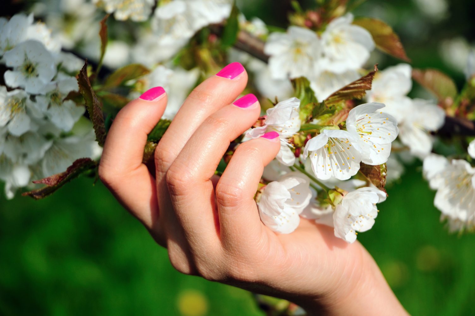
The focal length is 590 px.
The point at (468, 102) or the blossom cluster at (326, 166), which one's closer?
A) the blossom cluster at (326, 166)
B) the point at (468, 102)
A)
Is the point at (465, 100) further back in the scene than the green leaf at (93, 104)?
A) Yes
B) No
A)
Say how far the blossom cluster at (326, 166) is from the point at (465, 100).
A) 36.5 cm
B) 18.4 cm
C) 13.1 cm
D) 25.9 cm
C)
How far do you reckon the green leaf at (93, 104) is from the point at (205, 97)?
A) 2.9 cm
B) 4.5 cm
B)
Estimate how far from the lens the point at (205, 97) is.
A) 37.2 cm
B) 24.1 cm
B)
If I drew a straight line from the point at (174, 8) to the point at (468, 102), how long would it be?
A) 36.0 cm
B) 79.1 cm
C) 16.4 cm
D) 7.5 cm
C)
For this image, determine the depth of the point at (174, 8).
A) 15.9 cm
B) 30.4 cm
B)
